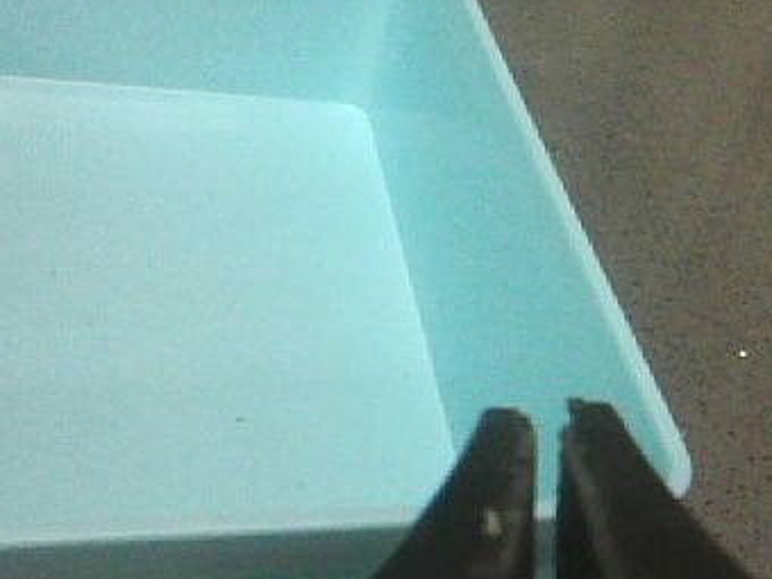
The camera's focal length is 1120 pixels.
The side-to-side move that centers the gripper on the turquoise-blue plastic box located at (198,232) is 12.1 cm to the left.
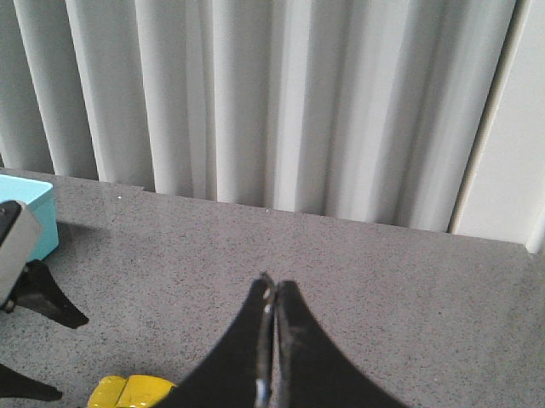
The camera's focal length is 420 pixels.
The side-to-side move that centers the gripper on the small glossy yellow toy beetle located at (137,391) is 12.9 cm to the left.
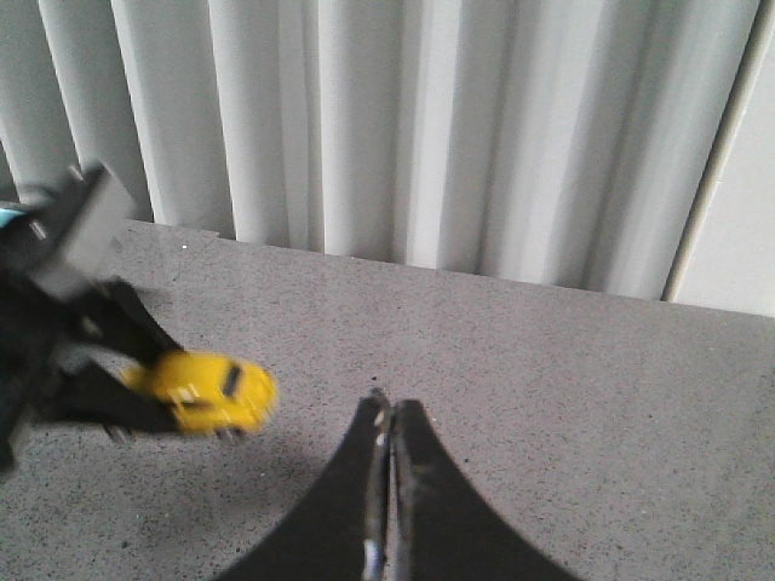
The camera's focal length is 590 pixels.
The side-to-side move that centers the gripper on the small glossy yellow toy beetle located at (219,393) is 9.8 cm to the left.
